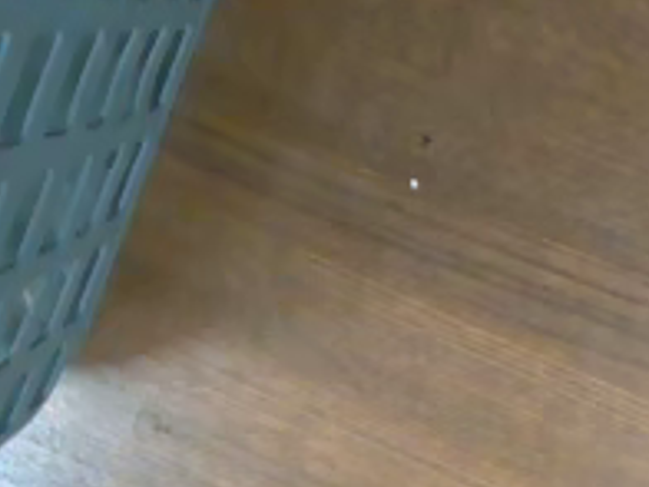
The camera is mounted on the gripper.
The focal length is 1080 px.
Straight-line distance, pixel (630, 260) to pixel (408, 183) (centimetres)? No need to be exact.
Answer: Roughly 8 cm.
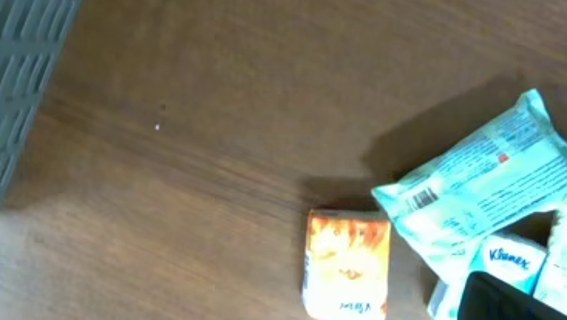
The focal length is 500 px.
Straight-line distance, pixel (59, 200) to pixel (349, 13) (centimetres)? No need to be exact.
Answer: Roughly 26 cm.
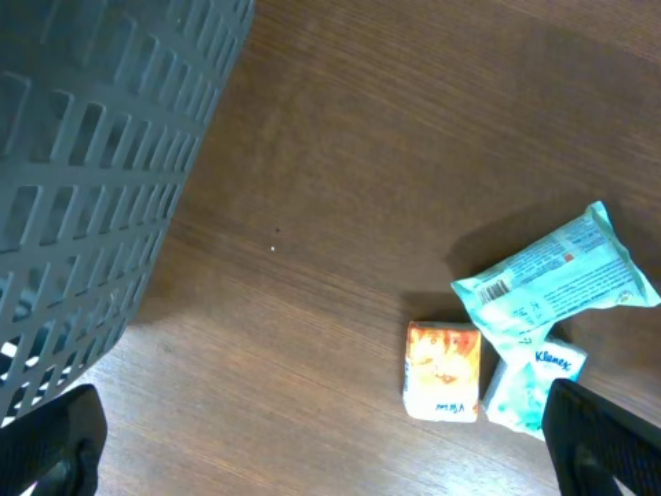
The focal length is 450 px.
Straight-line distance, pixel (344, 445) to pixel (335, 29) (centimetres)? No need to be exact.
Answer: Roughly 35 cm.
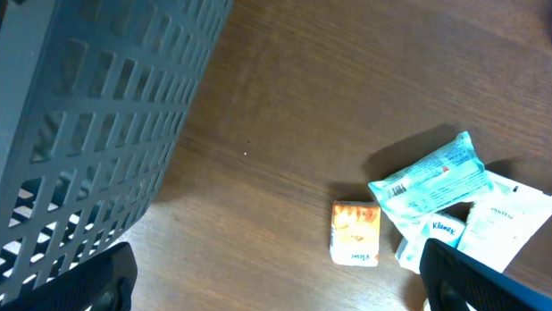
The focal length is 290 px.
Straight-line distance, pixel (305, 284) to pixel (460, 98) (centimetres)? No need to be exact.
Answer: Roughly 30 cm.
